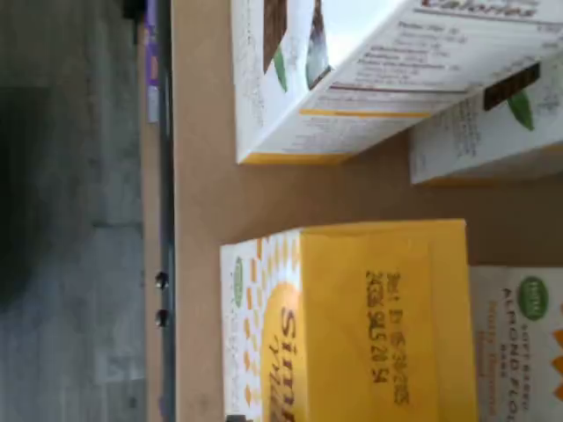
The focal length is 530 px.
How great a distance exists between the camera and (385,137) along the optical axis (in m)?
0.214

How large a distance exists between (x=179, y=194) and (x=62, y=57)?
850 mm

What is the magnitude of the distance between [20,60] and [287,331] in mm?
992

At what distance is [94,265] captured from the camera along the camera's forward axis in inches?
37.48

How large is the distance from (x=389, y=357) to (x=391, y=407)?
0.038 ft

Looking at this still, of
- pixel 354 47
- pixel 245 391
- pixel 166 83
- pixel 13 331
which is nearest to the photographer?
pixel 354 47

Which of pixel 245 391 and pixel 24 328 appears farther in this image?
pixel 24 328

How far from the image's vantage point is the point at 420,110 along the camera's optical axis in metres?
0.176

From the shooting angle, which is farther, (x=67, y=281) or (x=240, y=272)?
(x=67, y=281)

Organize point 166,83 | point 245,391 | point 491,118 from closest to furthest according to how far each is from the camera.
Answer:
point 245,391, point 491,118, point 166,83

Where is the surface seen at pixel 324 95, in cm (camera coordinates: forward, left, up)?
(15.3, -1.0, 3.6)

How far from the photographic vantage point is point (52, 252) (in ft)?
3.064

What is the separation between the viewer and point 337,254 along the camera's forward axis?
12.7cm

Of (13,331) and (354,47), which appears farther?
(13,331)

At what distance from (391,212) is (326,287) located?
0.163 metres

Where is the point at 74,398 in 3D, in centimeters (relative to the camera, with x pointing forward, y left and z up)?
(92.4, 37.1, -30.8)

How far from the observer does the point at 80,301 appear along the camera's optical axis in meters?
0.940

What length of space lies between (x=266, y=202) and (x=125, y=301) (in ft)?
2.533

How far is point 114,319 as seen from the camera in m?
0.955

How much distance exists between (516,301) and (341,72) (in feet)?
0.533

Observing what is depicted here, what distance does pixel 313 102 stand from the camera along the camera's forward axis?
16.0 cm

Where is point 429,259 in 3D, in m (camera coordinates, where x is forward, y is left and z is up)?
(0.132, -0.035, -0.010)

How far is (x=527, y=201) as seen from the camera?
0.305m
